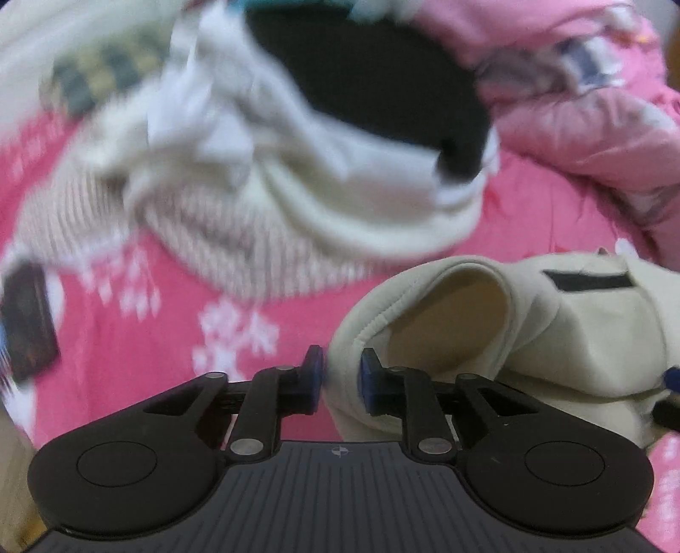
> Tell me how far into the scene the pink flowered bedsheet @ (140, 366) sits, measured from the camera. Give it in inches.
8.5 inches
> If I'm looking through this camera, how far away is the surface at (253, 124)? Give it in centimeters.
21.1 centimeters
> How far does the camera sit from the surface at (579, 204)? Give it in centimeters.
40.1 centimeters
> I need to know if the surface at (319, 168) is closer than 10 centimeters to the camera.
No
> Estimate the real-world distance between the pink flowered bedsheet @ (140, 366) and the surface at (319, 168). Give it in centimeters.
21.3 centimeters
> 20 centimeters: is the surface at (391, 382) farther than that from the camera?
No
